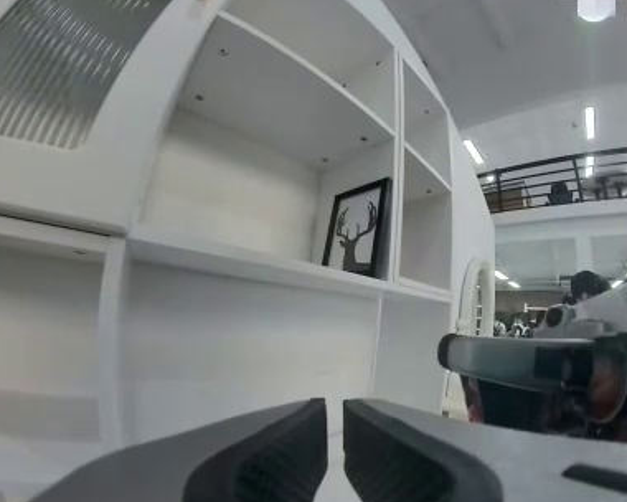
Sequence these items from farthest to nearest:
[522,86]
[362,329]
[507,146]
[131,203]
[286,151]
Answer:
[507,146] > [522,86] > [362,329] > [286,151] > [131,203]

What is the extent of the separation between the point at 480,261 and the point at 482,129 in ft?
12.850

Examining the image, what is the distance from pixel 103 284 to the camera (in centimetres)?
18.9

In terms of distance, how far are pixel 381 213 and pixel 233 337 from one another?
1.303ft

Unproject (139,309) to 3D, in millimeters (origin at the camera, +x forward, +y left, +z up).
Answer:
(396, 315, -97)

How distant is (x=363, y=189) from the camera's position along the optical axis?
53.1 centimetres

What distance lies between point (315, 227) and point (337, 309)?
0.237 metres

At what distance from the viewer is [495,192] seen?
12.433ft

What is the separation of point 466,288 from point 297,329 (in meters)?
1.190

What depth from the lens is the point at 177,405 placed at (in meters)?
0.404

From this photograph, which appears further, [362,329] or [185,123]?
[362,329]

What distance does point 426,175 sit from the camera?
0.610 meters

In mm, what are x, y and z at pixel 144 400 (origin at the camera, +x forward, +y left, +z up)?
(370, 322, -267)

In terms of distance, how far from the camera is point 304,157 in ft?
2.036

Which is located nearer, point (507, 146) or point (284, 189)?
point (284, 189)

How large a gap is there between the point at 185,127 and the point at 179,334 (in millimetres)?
410

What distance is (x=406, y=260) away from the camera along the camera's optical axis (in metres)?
0.731

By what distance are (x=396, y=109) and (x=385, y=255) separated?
0.339 m

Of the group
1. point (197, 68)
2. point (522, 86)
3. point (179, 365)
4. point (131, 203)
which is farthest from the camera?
point (522, 86)

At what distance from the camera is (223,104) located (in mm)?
454

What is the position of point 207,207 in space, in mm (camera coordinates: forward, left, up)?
(488, 214, 90)

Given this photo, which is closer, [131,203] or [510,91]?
[131,203]

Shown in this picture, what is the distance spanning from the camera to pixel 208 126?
19.68 inches
